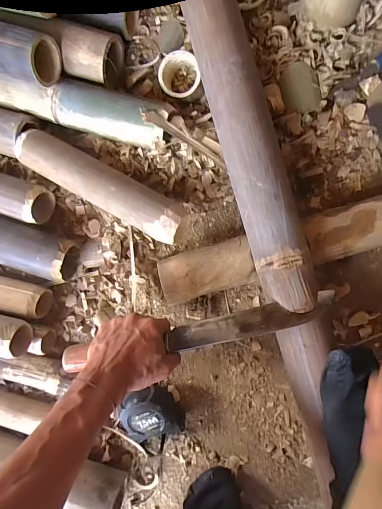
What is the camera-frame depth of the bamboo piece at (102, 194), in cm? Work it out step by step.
Edge pixels: (17, 141), (186, 231)
Physical size parallel to the image plane ≈ 28.9 cm
Size in the image = √((186 − 17)² + (231 − 141)²) = 191 px
Focal length ≈ 330 px
Depth = focal length × physical size / size in the image = 330 × 28.9 / 191 = 49.9 cm
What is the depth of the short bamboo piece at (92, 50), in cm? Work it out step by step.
Edge pixels: (60, 20), (121, 86)
Physical size parallel to the image plane ≈ 13.8 cm
Size in the image = √((121 − 60)² + (86 − 20)²) = 90 px
Depth = focal length × physical size / size in the image = 330 × 13.8 / 90 = 50.6 cm
